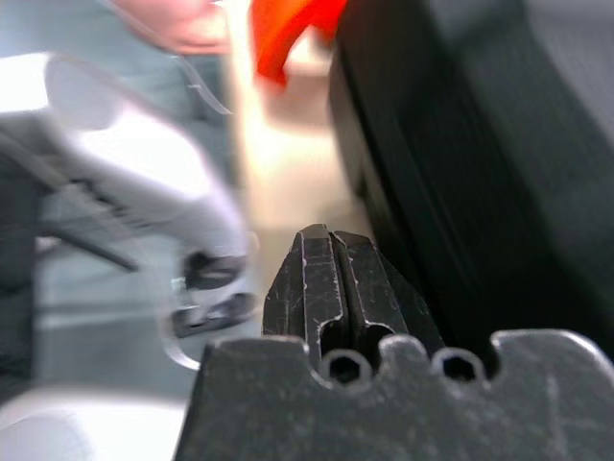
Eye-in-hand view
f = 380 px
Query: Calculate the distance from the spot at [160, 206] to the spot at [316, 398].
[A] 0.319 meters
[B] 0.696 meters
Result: A
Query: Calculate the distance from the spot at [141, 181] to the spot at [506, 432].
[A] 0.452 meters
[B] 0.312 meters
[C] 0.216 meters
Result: B
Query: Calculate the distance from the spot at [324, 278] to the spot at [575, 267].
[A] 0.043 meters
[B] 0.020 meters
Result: A
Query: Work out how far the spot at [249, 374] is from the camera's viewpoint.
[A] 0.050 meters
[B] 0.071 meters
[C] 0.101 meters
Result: A
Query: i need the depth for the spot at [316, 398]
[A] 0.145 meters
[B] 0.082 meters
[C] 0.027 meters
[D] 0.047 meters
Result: D
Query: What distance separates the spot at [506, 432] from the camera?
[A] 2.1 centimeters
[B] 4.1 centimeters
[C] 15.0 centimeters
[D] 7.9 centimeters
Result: B
